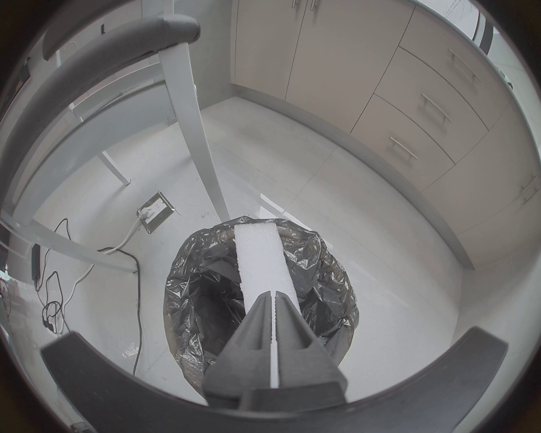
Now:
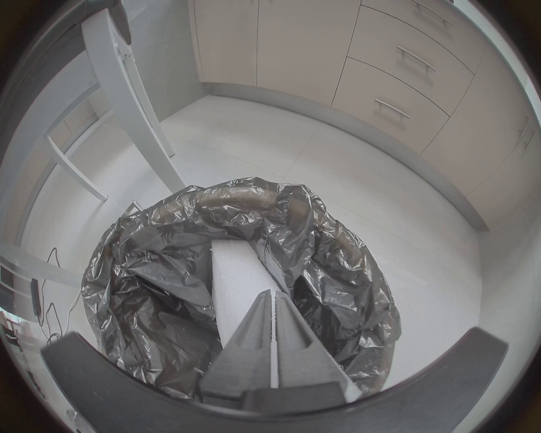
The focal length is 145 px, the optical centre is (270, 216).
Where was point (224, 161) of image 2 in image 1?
[247, 171]
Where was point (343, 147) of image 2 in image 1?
[352, 174]
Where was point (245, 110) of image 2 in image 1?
[270, 121]
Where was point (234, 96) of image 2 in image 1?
[261, 103]
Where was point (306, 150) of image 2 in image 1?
[319, 172]
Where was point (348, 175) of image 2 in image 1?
[351, 201]
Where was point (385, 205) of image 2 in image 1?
[377, 233]
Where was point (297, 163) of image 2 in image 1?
[309, 184]
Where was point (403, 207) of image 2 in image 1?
[393, 237]
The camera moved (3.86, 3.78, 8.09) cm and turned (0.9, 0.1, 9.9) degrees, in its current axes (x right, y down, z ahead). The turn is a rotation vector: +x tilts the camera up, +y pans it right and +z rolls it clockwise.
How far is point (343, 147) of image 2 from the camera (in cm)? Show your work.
Match in image 1: (352, 174)
Lens distortion: too large to triangulate
Estimated depth: about 54.0 cm
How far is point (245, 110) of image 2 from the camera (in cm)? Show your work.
Match in image 1: (270, 121)
Lens distortion: too large to triangulate
Estimated depth: about 63.9 cm
